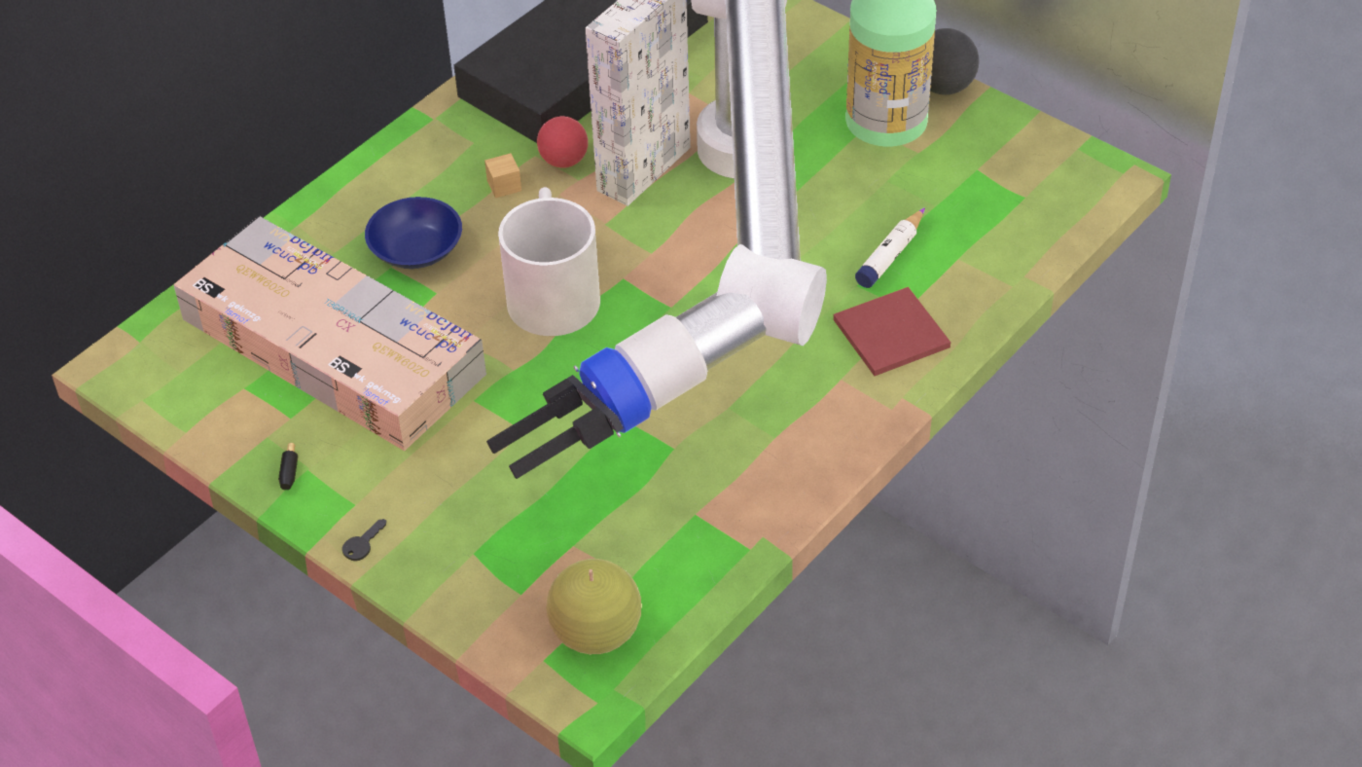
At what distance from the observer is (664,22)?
175.5cm

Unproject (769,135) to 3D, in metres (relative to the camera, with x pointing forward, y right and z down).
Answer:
(1.603, 0.064, -0.179)

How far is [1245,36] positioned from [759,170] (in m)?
1.686

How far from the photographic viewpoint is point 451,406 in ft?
5.555

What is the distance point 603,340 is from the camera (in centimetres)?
173.7

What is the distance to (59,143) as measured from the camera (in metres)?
2.080

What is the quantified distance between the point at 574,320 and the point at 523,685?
33.5 centimetres

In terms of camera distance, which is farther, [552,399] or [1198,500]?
[1198,500]

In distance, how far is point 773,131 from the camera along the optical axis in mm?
1605

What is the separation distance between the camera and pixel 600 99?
176.8 centimetres

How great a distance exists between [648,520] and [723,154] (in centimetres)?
36.8

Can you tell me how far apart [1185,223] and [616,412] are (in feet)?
2.147

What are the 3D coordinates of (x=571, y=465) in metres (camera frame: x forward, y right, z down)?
(1.652, -0.081, 0.061)

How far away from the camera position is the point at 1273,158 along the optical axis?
2911 millimetres

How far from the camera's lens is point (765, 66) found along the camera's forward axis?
1.624m

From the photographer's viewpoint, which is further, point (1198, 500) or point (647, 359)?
point (1198, 500)

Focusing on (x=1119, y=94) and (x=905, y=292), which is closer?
(x=905, y=292)

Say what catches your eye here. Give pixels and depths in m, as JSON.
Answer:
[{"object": "mug", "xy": [550, 284], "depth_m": 1.699}, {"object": "box", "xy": [332, 331], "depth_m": 1.694}]
